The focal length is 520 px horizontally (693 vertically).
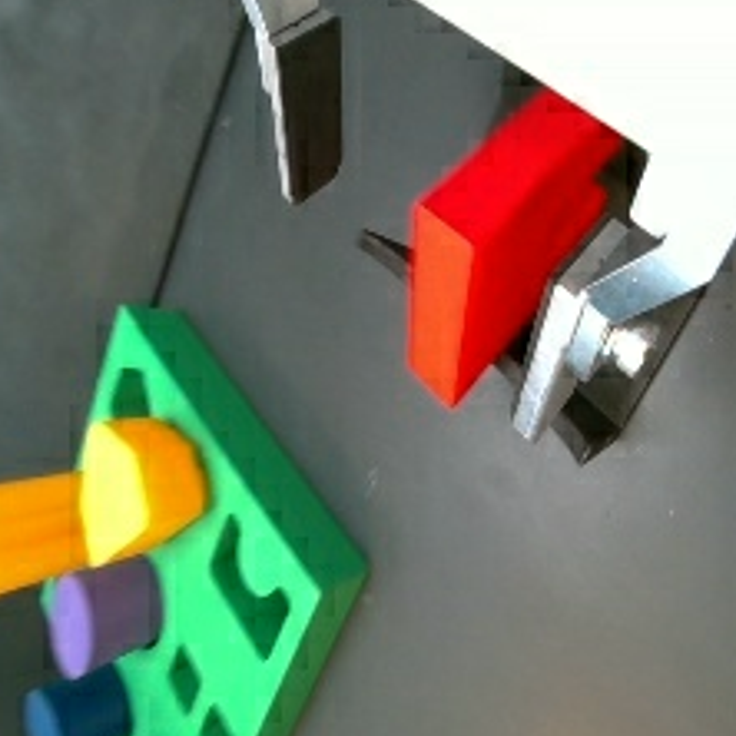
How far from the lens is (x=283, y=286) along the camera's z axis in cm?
36.4

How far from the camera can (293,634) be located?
0.957 feet

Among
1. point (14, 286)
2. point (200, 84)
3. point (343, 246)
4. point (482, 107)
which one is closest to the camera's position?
point (482, 107)

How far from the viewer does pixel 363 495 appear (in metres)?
0.326

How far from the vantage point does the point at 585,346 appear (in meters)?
0.108

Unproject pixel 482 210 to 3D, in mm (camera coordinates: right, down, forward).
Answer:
(36, -37, 162)

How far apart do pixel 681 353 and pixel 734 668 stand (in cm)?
10.4

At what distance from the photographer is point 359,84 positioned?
328 mm

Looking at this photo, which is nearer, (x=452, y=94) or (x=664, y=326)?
(x=664, y=326)

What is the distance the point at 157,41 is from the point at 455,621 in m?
0.357

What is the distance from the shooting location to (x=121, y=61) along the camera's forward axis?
1.232ft

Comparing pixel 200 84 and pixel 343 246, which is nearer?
pixel 343 246

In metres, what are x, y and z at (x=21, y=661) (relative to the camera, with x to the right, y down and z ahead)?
(-0.318, 0.202, 0.474)

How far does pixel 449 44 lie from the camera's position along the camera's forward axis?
0.966 feet

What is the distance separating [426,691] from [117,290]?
335 millimetres

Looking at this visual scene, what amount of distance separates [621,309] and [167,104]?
1.239ft

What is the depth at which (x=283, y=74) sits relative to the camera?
4.63 inches

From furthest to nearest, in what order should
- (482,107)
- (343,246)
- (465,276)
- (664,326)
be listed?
(343,246) > (482,107) > (664,326) > (465,276)

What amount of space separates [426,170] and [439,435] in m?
0.115

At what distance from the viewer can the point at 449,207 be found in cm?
16.3

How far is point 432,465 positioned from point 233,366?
17.2 cm

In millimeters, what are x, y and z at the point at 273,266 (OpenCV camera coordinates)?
(-66, -53, 369)

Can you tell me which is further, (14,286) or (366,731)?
(14,286)
